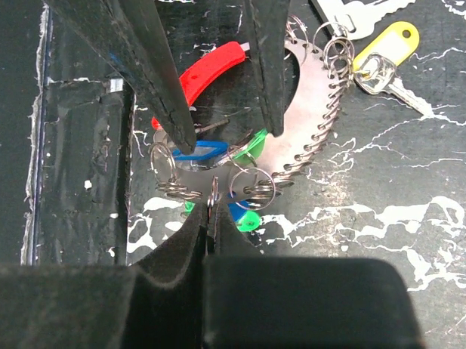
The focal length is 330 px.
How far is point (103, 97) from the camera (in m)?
0.237
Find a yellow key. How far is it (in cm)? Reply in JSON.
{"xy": [395, 44], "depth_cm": 20.6}
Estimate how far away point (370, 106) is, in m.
0.209
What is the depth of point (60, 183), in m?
0.238
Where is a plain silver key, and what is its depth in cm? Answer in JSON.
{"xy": [377, 78], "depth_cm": 20.6}
